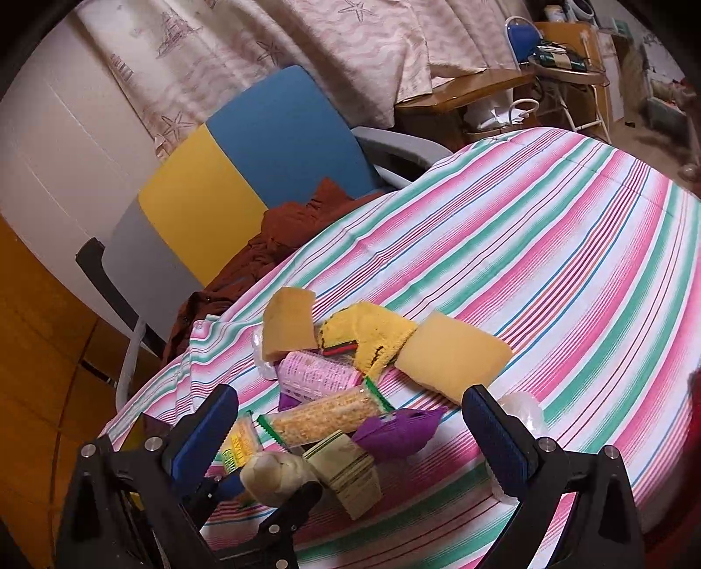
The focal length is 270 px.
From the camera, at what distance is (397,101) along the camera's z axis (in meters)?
0.69

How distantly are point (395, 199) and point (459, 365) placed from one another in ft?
0.90

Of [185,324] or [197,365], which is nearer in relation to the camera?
[197,365]

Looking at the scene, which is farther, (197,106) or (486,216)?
(197,106)

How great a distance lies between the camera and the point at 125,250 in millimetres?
786

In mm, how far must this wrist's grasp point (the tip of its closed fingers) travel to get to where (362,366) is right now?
89

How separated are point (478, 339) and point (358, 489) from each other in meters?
0.13

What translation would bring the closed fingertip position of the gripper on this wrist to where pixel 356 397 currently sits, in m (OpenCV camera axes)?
(0.004, 0.027, 0.052)

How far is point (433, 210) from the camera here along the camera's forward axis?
330 millimetres

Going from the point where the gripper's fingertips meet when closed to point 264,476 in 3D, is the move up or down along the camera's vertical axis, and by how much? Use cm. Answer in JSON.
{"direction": "down", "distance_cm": 7.7}

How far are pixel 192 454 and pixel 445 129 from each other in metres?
0.90

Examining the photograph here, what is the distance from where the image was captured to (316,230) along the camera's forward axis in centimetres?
41.8

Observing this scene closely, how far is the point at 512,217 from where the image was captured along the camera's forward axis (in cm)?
26.0

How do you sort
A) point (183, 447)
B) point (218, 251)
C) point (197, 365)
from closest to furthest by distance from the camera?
point (183, 447), point (197, 365), point (218, 251)

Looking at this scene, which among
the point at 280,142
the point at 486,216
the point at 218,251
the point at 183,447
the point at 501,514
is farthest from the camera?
the point at 218,251

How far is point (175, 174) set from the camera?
0.71 meters

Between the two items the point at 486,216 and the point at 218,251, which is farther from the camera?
the point at 218,251

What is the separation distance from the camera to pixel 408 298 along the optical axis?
274 mm

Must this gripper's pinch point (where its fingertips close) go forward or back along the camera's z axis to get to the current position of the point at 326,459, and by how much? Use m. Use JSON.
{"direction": "forward", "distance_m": 0.022}

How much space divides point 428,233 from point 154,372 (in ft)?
5.62

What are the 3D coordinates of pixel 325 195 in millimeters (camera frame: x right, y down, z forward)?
(-64, -294, 670)

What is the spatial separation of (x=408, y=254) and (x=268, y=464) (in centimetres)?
25.7

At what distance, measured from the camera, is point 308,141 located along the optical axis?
74.5 centimetres

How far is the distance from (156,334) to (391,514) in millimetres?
1275

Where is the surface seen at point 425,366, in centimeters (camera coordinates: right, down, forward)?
(5.4, 4.2, 18.4)

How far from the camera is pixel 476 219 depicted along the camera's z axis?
11.29 inches

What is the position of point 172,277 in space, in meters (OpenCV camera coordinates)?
(-0.682, -0.112, 0.873)
